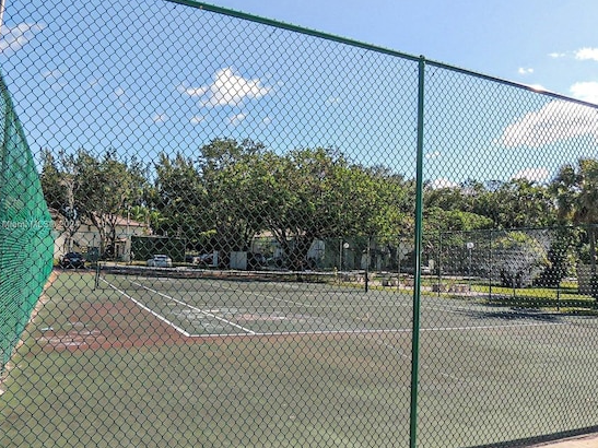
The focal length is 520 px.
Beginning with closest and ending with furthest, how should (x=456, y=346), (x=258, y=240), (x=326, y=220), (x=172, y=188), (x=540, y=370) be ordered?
1. (x=172, y=188)
2. (x=258, y=240)
3. (x=326, y=220)
4. (x=540, y=370)
5. (x=456, y=346)

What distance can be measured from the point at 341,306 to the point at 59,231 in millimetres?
12925

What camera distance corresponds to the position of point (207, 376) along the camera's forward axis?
272 inches

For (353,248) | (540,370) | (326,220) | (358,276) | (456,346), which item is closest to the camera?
(326,220)

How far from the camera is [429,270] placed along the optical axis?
1860 centimetres

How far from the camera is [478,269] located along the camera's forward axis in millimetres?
14849

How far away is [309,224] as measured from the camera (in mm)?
5636

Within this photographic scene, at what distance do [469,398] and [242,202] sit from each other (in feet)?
13.3

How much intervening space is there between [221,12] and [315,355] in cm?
631

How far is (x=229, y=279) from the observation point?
5.70 metres

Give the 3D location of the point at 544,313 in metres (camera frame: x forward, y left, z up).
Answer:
(9.24, -4.34, -1.57)

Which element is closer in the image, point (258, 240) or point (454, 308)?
point (258, 240)

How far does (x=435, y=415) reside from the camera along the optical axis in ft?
18.1

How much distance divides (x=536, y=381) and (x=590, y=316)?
166 centimetres

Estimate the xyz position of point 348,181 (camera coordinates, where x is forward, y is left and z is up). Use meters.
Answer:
(6.11, -0.58, 0.49)

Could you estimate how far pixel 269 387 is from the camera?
6.44 metres

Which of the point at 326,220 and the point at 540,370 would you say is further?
the point at 540,370

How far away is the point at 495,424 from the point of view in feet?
17.2

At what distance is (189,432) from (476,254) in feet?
39.2

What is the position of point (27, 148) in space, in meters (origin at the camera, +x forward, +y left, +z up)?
(5.18, 2.73, 0.77)

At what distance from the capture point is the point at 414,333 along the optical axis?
3997 mm

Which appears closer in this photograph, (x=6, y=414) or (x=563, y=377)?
(x=6, y=414)

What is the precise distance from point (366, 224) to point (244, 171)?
919 centimetres
